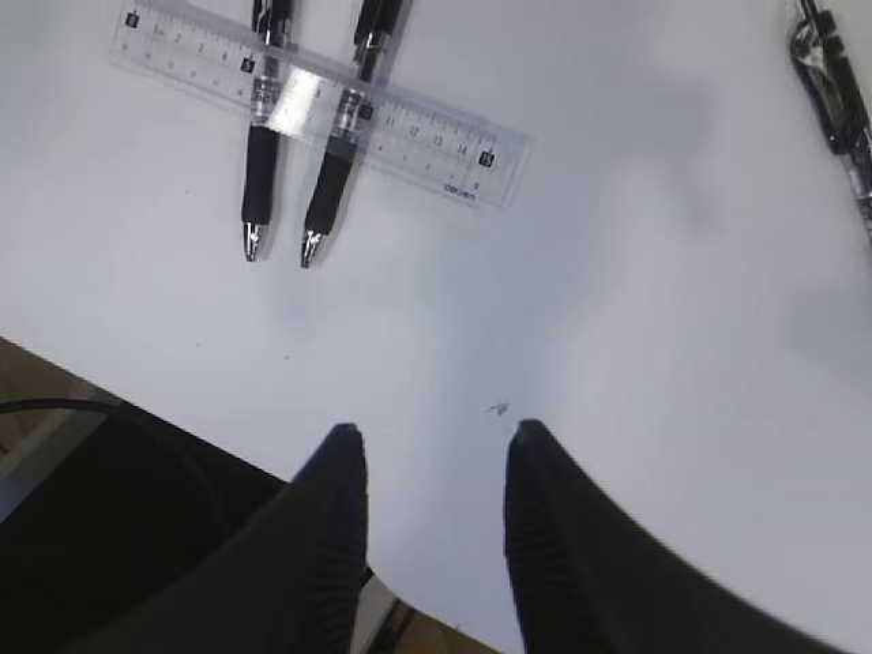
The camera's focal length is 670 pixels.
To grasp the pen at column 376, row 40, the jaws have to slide left.
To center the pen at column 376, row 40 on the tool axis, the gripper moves 0.02 metres to the left and 0.06 metres up.
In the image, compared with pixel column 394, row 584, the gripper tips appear higher.
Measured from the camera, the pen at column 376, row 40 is 0.26 metres away.
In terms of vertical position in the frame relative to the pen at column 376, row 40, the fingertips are further down.
